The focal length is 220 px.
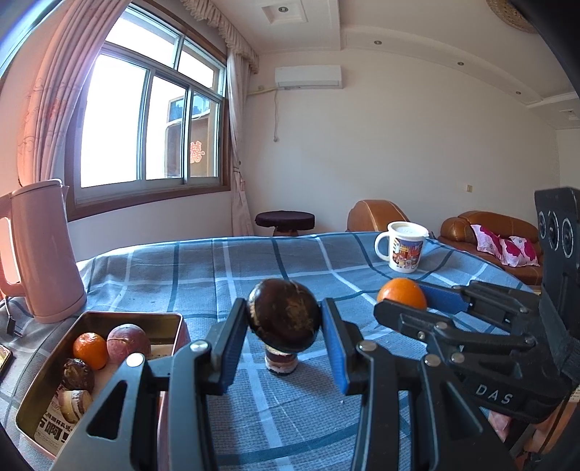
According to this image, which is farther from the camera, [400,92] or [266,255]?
[400,92]

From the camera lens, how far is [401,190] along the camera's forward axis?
2.259 m

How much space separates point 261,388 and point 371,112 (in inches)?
108.74

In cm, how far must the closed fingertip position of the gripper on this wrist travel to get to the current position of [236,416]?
11.8

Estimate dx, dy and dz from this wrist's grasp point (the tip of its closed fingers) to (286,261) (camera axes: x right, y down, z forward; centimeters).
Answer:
(0.6, -0.7, 32.4)

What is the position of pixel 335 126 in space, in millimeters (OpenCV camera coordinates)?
(602, -1399, 2231)

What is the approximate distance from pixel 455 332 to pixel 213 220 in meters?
2.221

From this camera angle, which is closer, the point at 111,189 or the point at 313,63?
the point at 111,189

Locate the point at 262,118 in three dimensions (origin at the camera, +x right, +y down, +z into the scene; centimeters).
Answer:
(-26.0, -158.4, 236.8)

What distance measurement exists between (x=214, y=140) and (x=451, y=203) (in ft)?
9.510

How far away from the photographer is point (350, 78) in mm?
1997

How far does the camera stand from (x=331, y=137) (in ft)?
7.488

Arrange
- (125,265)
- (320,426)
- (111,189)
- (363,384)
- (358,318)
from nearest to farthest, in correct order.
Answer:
(363,384) < (320,426) < (358,318) < (125,265) < (111,189)

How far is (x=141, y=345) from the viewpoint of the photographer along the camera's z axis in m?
0.177

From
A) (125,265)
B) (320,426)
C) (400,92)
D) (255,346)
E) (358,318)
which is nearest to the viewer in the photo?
(320,426)

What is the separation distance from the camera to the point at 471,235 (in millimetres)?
1764

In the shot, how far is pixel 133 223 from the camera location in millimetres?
1149

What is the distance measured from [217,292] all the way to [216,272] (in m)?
0.055

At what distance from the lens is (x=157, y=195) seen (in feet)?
4.376

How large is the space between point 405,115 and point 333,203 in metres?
1.451

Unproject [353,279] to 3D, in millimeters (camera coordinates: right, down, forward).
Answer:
(140, 63, 425)

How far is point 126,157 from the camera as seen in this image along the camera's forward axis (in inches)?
42.76

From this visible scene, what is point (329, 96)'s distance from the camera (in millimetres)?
2132

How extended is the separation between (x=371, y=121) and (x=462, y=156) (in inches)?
50.75

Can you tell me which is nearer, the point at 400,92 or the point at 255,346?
the point at 255,346

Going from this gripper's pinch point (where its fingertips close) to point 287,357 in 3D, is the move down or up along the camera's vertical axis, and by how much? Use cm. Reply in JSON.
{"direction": "down", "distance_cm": 7.1}

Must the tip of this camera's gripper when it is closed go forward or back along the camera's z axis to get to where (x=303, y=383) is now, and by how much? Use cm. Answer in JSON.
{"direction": "forward", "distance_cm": 5.8}
